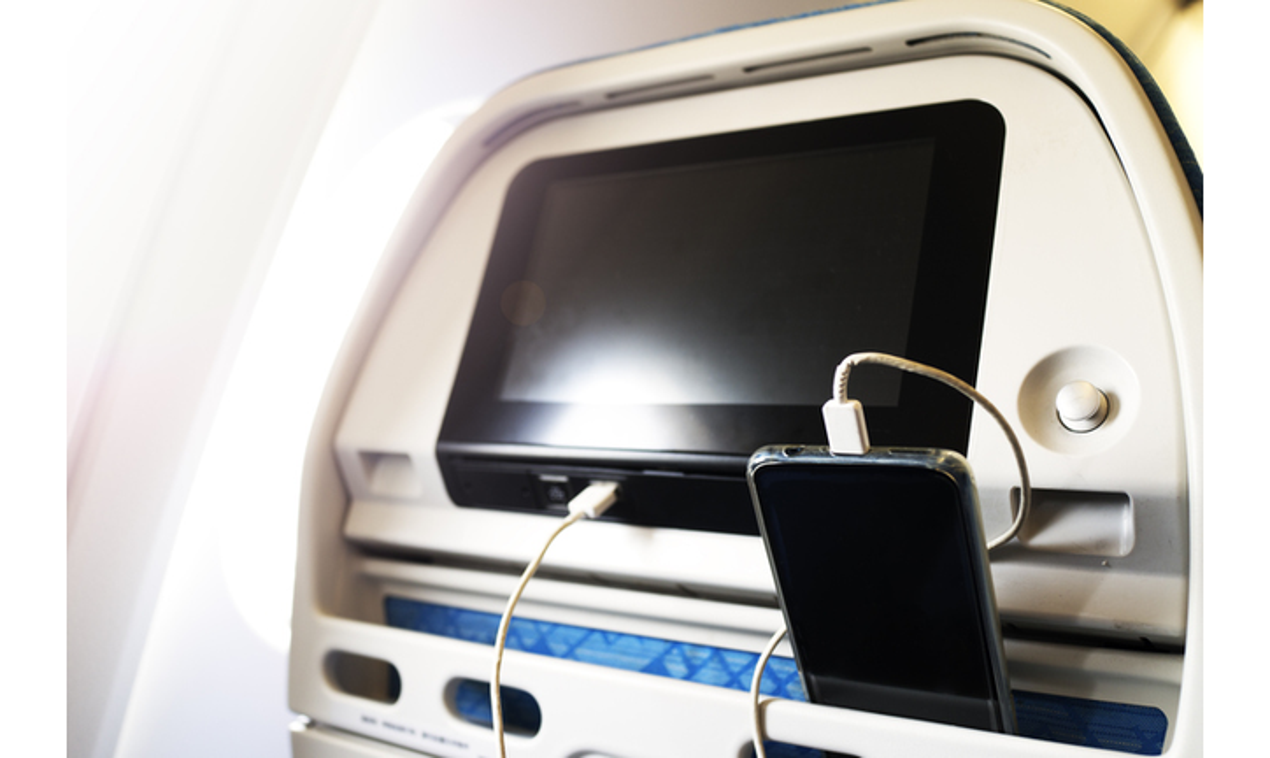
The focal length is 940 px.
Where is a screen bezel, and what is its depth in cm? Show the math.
Pixel: (760, 427)
Edges: (455, 390), (991, 227)
Span in pixels = √((991 − 455)² + (390 − 227)²) = 560 px
Real span ≈ 23.9 cm
Depth = focal length × real span ÷ span in pixels = 940 × 23.9 ÷ 560 = 40.1 cm
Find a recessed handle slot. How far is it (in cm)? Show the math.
Pixel: (483, 713)
Edges: (446, 692), (541, 720)
Span in pixels = √((541 − 446)² + (720 − 692)²) = 99 px
Real span ≈ 4.9 cm
Depth = focal length × real span ÷ span in pixels = 940 × 4.9 ÷ 99 = 46.5 cm
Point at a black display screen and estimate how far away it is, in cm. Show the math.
Pixel: (732, 292)
Edges: (458, 376), (995, 213)
Span in pixels = √((995 − 458)² + (376 − 213)²) = 561 px
Real span ≈ 25.5 cm
Depth = focal length × real span ÷ span in pixels = 940 × 25.5 ÷ 561 = 42.7 cm
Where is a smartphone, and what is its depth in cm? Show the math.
Pixel: (884, 583)
Edges: (804, 446), (972, 727)
Span in pixels = √((972 − 804)² + (727 − 446)²) = 327 px
Real span ≈ 11.4 cm
Depth = focal length × real span ÷ span in pixels = 940 × 11.4 ÷ 327 = 32.8 cm
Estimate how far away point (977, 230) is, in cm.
38.1
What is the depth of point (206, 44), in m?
0.62
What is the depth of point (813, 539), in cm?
33.1
